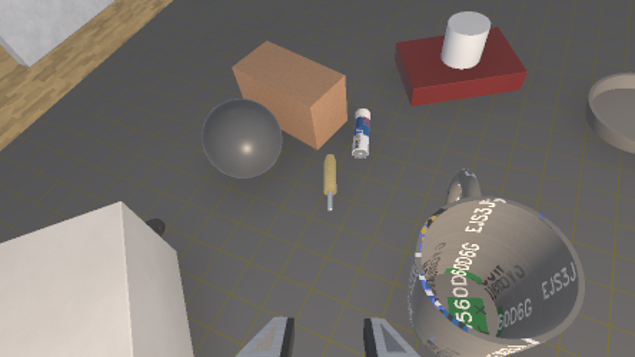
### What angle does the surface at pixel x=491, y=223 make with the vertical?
2°.

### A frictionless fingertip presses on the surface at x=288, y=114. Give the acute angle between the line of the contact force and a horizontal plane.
0°.

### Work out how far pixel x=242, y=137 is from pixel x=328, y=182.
7.8 cm.

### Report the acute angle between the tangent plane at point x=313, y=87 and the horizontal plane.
0°.

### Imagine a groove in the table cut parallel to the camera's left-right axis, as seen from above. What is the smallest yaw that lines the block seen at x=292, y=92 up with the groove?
40°.

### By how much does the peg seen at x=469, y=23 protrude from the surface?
3.5 cm.

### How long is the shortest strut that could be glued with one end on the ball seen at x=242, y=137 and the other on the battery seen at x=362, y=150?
6.2 cm.

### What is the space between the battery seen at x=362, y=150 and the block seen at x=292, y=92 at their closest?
0.8 cm.

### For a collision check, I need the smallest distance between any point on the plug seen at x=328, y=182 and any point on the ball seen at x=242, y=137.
3.9 cm.

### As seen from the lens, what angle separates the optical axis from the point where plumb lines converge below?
37°.

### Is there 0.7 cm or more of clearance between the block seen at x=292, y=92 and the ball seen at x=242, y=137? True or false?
True.

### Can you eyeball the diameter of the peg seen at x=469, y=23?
3.7 cm.

